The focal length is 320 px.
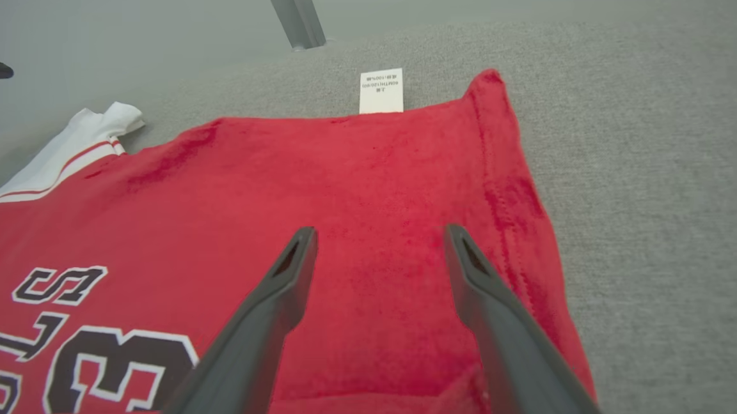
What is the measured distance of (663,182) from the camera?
131 mm

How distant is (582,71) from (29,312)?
0.350 metres

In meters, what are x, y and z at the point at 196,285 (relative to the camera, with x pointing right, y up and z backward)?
(-0.083, -0.038, -0.151)

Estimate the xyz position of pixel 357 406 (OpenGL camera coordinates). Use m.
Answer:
(-0.004, -0.068, -0.105)

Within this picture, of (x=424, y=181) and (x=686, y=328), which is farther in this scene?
(x=424, y=181)

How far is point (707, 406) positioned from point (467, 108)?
146mm

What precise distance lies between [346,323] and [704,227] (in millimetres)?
143

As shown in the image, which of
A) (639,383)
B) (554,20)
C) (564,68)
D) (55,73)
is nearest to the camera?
(639,383)

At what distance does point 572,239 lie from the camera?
0.411 feet

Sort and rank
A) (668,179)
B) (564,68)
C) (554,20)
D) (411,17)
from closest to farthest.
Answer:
(668,179), (564,68), (554,20), (411,17)

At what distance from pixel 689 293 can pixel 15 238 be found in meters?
0.384

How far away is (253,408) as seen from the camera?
0.061m

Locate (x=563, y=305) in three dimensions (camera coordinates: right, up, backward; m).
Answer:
(0.067, -0.034, -0.107)

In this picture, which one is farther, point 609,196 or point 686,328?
point 609,196

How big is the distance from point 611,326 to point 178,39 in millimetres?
807

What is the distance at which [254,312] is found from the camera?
2.86 inches

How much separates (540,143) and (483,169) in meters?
0.042

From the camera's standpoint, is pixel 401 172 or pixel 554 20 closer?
pixel 401 172

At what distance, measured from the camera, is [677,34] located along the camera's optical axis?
0.629ft

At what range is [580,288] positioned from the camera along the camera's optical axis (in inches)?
4.49

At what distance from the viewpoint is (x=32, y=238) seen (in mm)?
208

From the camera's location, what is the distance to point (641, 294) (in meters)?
0.109

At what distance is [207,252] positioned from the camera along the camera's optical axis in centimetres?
16.1
